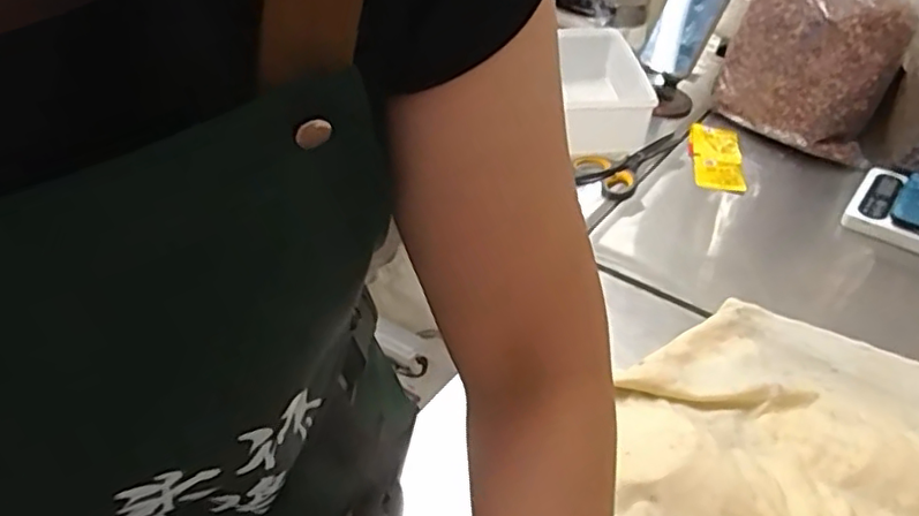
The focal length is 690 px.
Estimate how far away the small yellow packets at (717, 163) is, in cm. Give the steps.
Endpoints: (718, 127), (718, 191)
Actual span ≈ 8.8 cm
Span in pixels = 191 - 127 = 64 px
Depth = focal length × actual span / span in pixels = 690 × 8.8 / 64 = 94.9 cm
